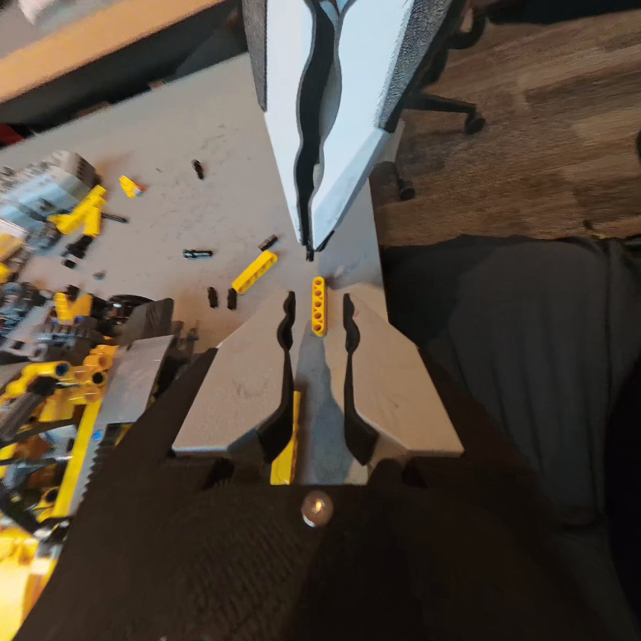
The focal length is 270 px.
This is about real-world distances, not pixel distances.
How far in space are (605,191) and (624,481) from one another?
1.097 meters

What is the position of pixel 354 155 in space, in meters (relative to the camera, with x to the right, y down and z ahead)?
(0.014, -0.071, 0.116)

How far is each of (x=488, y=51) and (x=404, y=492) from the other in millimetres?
1838

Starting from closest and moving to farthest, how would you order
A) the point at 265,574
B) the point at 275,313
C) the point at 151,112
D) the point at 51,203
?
the point at 265,574 → the point at 275,313 → the point at 51,203 → the point at 151,112

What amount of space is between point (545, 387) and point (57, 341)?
31.8 centimetres

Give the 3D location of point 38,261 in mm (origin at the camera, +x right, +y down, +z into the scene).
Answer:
(-305, -64, 291)

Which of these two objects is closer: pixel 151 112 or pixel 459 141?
pixel 151 112

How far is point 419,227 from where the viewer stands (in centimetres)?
96.7

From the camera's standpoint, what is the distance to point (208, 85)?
340mm

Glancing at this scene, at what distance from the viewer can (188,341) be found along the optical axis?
196mm

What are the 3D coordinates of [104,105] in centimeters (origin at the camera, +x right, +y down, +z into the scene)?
(-35.4, -35.1, 44.0)

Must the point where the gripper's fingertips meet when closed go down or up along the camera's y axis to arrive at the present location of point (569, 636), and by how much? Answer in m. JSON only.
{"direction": "down", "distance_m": 0.059}

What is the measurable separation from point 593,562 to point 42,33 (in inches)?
29.19

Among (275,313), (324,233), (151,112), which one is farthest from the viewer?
(151,112)

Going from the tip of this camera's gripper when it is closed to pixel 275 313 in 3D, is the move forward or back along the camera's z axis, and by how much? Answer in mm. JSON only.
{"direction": "back", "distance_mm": 40}

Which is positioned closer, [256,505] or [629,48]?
[256,505]

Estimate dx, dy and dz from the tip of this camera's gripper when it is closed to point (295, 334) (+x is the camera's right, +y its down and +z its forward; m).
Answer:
(-0.016, 0.024, 0.025)

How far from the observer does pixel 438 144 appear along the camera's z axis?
3.554 ft

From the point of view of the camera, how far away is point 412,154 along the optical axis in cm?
110.1

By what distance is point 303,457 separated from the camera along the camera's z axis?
14.7cm

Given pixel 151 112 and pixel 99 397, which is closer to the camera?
pixel 99 397

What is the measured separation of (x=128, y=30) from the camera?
0.323 m

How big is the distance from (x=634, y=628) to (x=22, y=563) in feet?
1.048

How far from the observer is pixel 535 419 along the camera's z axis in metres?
0.208

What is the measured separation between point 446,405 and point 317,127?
138mm

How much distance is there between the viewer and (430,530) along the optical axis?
1.85 inches

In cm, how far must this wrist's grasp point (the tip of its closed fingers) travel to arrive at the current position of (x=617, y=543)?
23.2
